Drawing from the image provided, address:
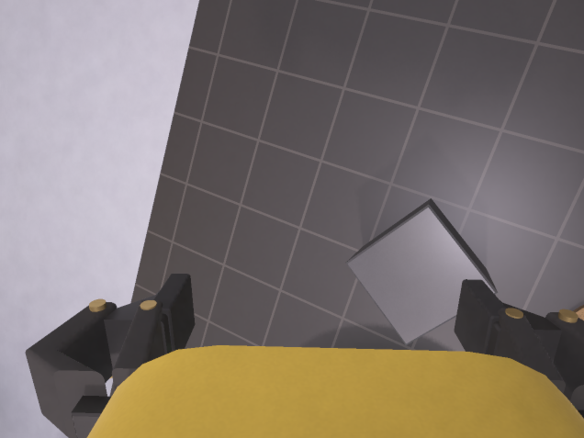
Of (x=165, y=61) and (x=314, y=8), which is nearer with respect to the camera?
(x=314, y=8)

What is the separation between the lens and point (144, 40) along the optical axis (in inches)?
43.40

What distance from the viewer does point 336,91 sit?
27.5 centimetres

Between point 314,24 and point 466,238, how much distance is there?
6.95 inches

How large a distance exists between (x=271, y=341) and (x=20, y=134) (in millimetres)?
1376

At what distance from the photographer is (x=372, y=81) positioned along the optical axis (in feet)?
0.871

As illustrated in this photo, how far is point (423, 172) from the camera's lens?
0.261 meters

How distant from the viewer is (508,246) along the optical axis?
248 millimetres

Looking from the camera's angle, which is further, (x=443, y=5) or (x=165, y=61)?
(x=165, y=61)

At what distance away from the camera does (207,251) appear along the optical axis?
0.325m

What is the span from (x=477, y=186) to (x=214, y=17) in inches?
8.86

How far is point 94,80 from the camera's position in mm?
1178

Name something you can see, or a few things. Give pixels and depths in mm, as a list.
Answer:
- block [418, 271]: 214 mm

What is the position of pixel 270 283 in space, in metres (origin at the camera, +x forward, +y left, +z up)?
(0.308, 0.017, -0.050)

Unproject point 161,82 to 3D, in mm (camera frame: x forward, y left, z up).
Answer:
(1098, 361, 377)

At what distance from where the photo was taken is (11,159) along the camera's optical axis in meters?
1.335

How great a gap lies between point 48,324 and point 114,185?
576 millimetres
